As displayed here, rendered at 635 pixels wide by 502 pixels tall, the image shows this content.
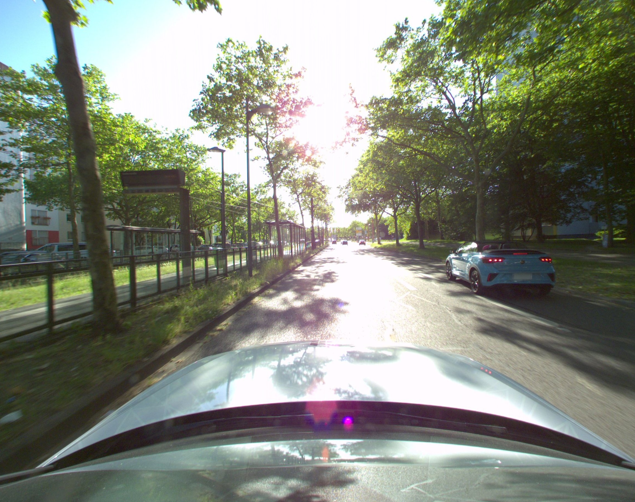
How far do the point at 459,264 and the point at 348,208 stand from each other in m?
48.0

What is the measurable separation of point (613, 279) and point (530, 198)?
2213 centimetres

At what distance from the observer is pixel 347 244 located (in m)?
77.6

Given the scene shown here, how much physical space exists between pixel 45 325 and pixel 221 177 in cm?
683

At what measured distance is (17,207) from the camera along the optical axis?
31.5 metres

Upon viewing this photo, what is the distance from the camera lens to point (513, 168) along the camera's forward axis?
2309cm

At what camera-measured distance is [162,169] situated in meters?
7.36

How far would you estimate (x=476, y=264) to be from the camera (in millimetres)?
7114

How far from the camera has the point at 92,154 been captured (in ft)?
12.1

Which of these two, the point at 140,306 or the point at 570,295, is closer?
the point at 140,306

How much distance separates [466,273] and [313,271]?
22.1 feet

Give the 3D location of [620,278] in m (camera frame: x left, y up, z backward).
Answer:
(-9.18, -0.83, -7.75)

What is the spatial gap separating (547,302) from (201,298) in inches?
313

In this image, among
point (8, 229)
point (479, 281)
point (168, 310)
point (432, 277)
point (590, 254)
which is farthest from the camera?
point (8, 229)

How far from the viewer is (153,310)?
5.08 metres

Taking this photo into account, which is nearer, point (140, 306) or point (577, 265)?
point (140, 306)

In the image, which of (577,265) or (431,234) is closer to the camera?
(577,265)

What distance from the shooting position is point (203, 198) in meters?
40.9

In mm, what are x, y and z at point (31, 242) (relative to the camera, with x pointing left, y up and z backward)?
(38296, 1198, -37547)

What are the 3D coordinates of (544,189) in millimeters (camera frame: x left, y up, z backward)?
(-20249, 5423, -22686)

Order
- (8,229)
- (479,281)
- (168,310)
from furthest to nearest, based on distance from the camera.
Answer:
(8,229)
(479,281)
(168,310)

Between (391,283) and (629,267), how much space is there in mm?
8632

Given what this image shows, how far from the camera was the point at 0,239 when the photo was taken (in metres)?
30.3
